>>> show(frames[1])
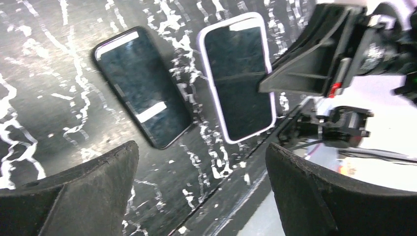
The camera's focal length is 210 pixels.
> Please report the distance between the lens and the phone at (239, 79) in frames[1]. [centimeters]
24.7 centimeters
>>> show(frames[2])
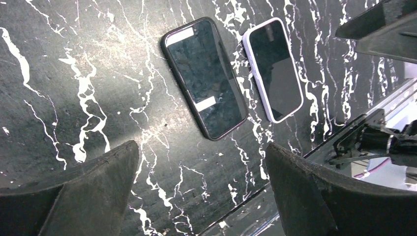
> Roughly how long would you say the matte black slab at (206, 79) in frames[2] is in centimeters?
15.1 centimeters
